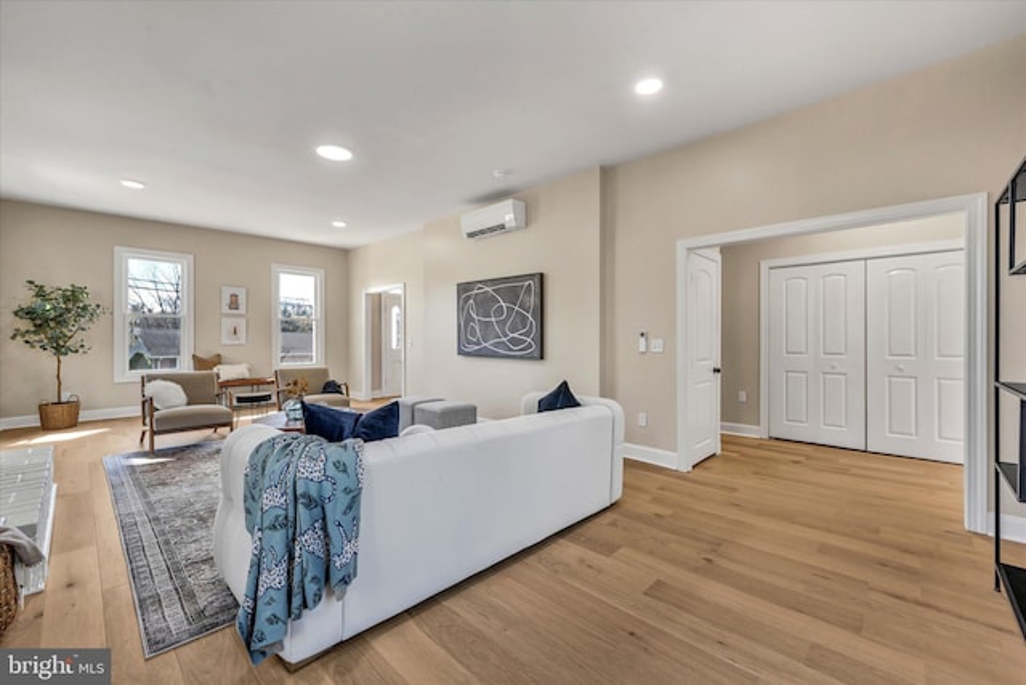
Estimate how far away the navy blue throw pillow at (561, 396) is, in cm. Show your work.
Edge pixels: (537, 408), (580, 402)
Actual size ~ 28.5 cm
Size in the image = sqrt((580 - 537)**2 + (408 - 402)**2) = 43 px
Focal length ~ 450 px
Distance from the camera = focal length * actual size / size in the image = 450 * 28.5 / 43 = 298.3 cm
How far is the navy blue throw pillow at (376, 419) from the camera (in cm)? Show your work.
Edge pixels: (354, 427), (399, 427)
Actual size ~ 19.0 cm
Size in the image = 399 - 354 = 45 px
Distance from the camera = focal length * actual size / size in the image = 450 * 19.0 / 45 = 190.0 cm
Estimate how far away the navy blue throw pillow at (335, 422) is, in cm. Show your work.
Edge pixels: (301, 408), (359, 419)
Actual size ~ 24.3 cm
Size in the image = sqrt((359 - 301)**2 + (419 - 408)**2) = 59 px
Distance from the camera = focal length * actual size / size in the image = 450 * 24.3 / 59 = 185.3 cm
